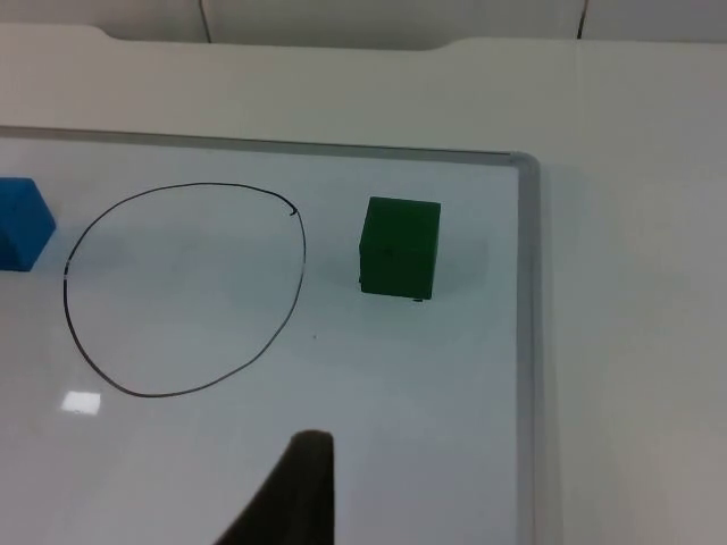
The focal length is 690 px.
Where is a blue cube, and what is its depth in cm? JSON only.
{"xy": [23, 224], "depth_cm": 50.5}
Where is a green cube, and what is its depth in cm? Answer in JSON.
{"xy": [400, 246], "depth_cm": 44.5}
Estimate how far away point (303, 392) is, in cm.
43.5
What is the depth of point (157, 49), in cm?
72.7
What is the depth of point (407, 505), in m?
0.383
